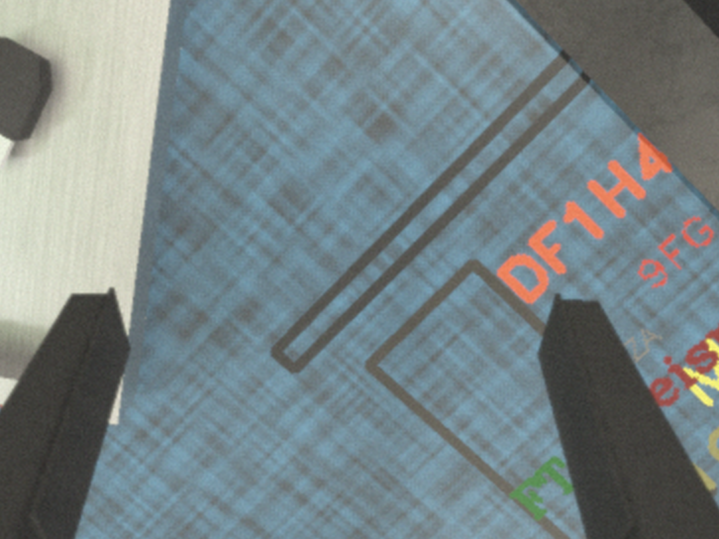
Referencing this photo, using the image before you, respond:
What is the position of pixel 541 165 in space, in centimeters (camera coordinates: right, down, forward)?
(4.8, -2.7, 18.6)

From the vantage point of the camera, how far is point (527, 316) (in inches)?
7.75

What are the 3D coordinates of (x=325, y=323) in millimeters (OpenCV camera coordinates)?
(-9, 15, 196)

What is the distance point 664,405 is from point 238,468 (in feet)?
0.402

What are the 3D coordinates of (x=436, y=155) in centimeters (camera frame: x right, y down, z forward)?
(2.0, -3.0, 18.5)

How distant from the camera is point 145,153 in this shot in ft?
0.545

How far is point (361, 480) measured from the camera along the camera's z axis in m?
0.209

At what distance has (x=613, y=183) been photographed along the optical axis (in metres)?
0.188

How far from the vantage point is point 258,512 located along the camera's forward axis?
0.211 metres

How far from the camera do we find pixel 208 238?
189 mm

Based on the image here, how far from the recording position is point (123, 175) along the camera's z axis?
167 mm

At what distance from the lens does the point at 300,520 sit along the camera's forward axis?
21.2 cm

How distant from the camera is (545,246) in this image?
0.192 meters
